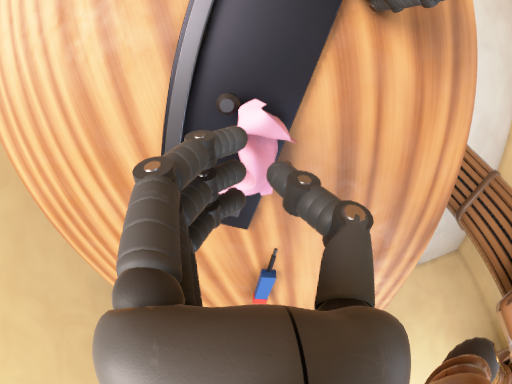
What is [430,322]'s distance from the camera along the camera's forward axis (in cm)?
130.7

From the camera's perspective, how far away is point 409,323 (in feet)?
4.63

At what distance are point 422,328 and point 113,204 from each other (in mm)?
2553

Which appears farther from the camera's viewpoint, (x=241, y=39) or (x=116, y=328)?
(x=241, y=39)

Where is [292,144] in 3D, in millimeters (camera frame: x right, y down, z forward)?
(40, -52, 221)

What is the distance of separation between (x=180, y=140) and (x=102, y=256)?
0.40m

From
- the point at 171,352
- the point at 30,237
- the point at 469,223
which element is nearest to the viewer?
the point at 171,352

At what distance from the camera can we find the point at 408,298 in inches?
63.84

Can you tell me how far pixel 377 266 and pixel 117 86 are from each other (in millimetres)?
539

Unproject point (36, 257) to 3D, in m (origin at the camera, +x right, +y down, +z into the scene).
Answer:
(-1.470, 0.439, 0.789)

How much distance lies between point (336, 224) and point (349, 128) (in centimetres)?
15.8

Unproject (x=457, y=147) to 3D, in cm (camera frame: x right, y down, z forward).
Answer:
(30.2, -6.7, 20.4)

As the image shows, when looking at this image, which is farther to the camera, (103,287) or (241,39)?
(103,287)

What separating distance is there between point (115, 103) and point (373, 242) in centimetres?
44.0

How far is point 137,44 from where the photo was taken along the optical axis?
150 millimetres

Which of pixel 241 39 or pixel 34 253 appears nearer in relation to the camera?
pixel 241 39

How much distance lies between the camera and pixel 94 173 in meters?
0.24

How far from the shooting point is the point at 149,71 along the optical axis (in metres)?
0.17

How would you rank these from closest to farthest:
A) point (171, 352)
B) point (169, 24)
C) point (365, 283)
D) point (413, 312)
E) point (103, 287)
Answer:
1. point (171, 352)
2. point (365, 283)
3. point (169, 24)
4. point (103, 287)
5. point (413, 312)

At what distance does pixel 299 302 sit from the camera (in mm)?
474

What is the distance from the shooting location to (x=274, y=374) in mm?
22

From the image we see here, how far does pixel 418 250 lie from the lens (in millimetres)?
353

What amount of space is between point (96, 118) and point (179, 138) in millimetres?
126
